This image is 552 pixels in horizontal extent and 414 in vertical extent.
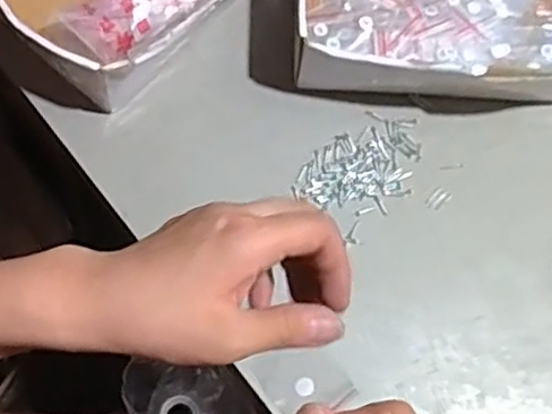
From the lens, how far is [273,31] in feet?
1.96

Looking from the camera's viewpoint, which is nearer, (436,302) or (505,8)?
(436,302)

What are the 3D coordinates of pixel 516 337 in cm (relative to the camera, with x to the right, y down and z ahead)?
(16.8, 9.3, 53.0)

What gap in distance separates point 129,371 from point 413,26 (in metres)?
0.34

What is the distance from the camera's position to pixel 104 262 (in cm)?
36.0

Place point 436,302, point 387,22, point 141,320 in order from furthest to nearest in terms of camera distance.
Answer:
point 387,22
point 436,302
point 141,320

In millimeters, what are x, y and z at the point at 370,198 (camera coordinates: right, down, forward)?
(69, -5, 558)

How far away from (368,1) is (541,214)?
209mm

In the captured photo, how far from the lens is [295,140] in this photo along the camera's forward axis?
56.5 centimetres

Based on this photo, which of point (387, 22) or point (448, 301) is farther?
point (387, 22)

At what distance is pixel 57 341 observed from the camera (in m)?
0.34

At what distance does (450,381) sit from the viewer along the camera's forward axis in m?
0.52

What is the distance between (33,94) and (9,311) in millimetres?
267

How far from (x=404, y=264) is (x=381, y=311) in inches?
1.55

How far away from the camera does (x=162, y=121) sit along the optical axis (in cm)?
56.6

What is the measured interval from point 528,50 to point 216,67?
9.39 inches

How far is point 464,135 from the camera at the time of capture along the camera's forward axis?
581 millimetres

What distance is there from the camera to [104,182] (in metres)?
0.56

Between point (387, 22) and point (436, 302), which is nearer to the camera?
point (436, 302)

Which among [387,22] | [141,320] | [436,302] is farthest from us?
[387,22]

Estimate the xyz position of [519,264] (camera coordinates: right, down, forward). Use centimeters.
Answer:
(17.4, 4.2, 54.8)

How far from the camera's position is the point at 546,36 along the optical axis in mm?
603

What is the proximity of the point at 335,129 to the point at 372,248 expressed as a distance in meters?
0.10
